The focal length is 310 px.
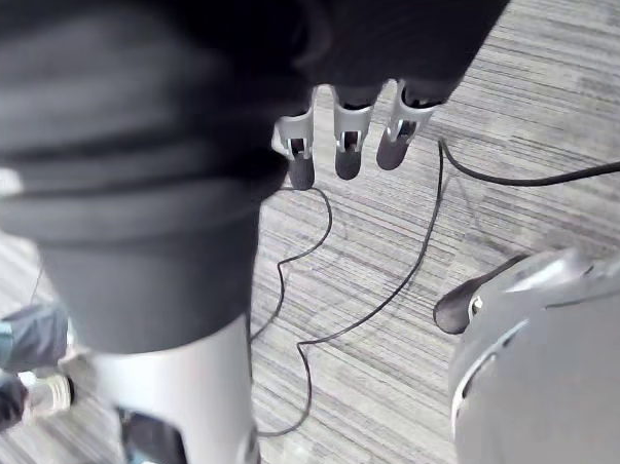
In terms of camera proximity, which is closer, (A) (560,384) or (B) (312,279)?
(A) (560,384)

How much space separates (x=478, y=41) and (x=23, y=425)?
1304mm

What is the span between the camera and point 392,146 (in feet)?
0.558

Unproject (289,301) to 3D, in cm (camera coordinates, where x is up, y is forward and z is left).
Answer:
(-14.4, 63.8, 4.2)

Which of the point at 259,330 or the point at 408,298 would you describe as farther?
the point at 259,330

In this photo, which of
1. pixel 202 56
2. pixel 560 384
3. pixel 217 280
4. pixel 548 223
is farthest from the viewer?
pixel 548 223

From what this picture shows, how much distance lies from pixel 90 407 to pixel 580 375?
101.2 centimetres

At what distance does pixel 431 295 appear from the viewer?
55.8 cm

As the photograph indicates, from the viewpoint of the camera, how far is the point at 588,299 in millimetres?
191

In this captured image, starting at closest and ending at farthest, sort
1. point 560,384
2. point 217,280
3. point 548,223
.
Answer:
point 217,280 < point 560,384 < point 548,223

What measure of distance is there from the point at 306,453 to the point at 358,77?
70.8 cm

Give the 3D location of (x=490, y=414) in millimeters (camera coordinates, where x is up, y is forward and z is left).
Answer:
(-114, 190, -113)

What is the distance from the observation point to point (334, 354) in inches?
23.52

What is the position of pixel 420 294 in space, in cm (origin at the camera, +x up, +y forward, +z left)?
(-11.4, 56.3, -20.1)

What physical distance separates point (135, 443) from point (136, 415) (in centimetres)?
1.3

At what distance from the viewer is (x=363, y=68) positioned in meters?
0.064

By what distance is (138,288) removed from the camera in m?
0.063

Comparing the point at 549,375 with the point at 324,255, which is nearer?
the point at 549,375

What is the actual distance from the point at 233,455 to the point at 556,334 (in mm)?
198

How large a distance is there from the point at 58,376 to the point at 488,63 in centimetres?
121.7

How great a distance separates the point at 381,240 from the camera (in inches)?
23.33

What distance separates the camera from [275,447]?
0.620 meters

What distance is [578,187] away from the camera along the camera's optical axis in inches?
19.42
